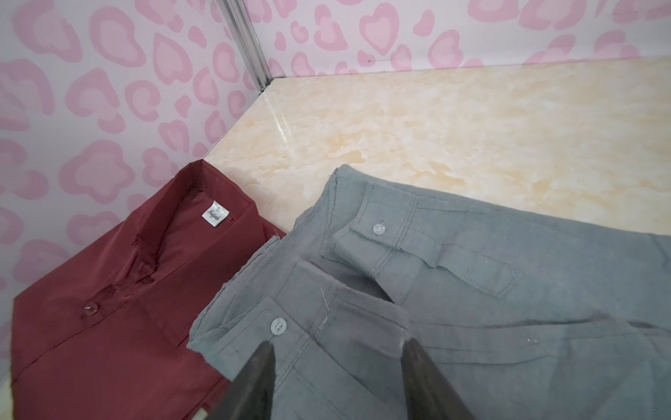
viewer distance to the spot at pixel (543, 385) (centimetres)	16.1
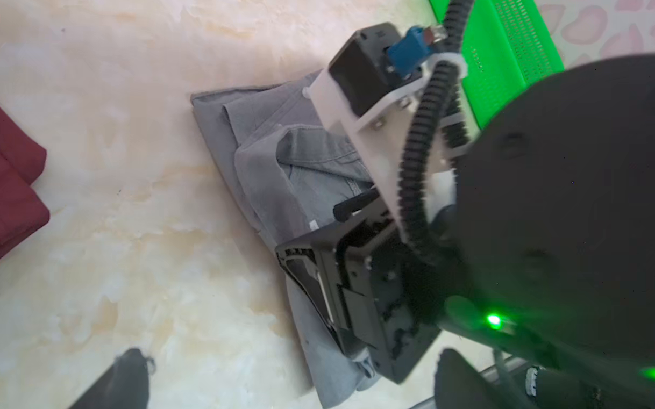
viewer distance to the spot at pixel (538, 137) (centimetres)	8.6
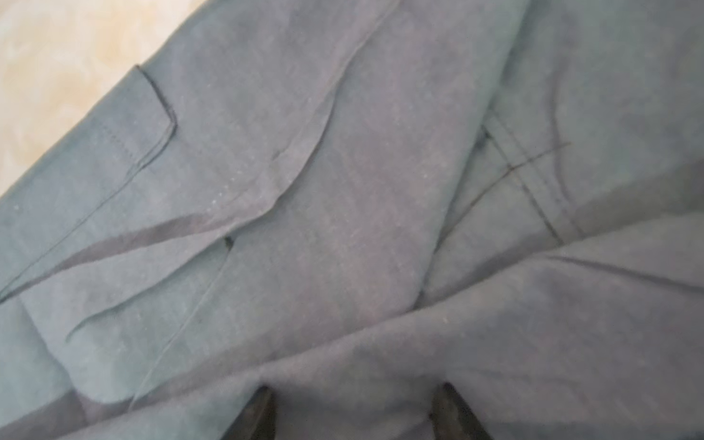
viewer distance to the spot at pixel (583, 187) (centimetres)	8.9
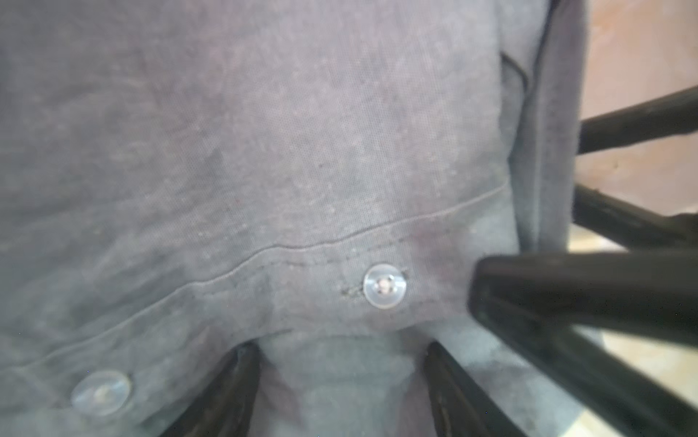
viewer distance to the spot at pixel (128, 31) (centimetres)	6.3
